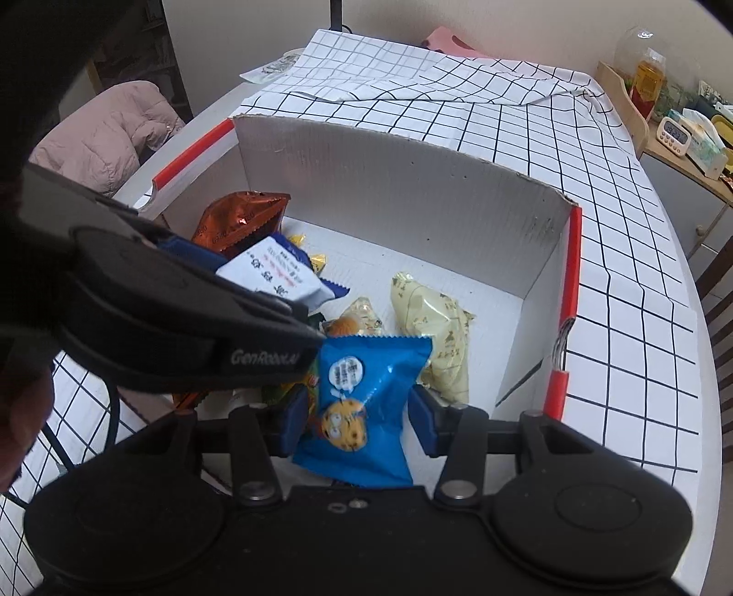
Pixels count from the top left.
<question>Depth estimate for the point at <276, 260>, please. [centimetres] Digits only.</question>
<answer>18.9</answer>
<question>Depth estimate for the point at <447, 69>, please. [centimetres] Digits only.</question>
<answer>52.7</answer>
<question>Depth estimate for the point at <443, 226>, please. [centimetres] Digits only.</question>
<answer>24.8</answer>
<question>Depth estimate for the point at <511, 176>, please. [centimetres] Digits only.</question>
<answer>19.0</answer>
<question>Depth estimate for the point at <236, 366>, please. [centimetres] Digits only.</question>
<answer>7.9</answer>
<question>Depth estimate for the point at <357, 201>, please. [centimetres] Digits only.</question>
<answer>26.8</answer>
